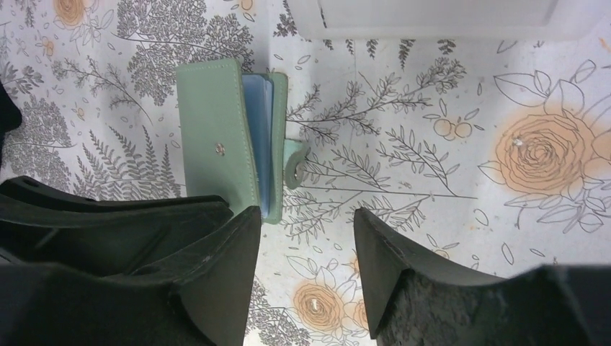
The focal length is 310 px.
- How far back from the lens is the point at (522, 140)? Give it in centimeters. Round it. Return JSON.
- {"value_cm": 16}
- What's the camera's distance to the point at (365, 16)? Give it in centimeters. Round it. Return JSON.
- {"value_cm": 14}
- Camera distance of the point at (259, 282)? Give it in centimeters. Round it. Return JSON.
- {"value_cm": 25}
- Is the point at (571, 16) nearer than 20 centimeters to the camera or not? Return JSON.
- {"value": true}
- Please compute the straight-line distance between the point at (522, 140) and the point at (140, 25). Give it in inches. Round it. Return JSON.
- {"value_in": 11}
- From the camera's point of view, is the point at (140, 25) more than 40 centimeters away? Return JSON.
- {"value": false}
